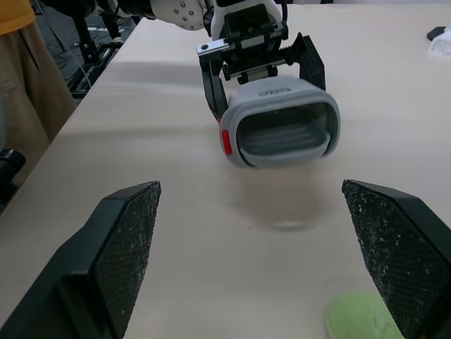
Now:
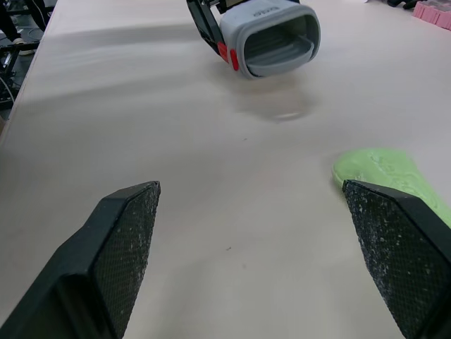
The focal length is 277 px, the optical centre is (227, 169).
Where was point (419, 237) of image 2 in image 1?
on the gripper
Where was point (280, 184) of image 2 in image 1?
[263, 301]
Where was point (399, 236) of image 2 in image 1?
on the gripper
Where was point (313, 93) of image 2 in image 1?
[357, 176]
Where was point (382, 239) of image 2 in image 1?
on the gripper
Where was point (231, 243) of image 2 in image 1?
out of view
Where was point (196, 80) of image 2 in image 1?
hidden
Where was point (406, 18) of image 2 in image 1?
out of view
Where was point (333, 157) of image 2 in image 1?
[343, 280]
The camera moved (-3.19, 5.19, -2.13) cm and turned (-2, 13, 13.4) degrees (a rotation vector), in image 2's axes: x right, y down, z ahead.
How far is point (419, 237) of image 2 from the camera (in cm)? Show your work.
Same point in image 1: it moves with the camera, so can't triangulate
Depth by eye ≈ 6.4 cm
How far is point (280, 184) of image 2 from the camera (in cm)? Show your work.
Same point in image 1: (263, 301)
Lens distortion: small
Without the rotation = (263, 301) rotated by (2, -13, -13.4) degrees = (228, 283)
Parallax in y = 283 − 184 = 99 px
Pixels from centre = 283 − 169 = 114 px
Depth = (focal length × move down − pixels from centre × move ahead) ÷ parallax = (277 × 5.19 − 114 × (-2.13)) ÷ 99 = (1437.63 − (-242.82)) ÷ 99 = 1680.45 ÷ 99 = 17.0 cm
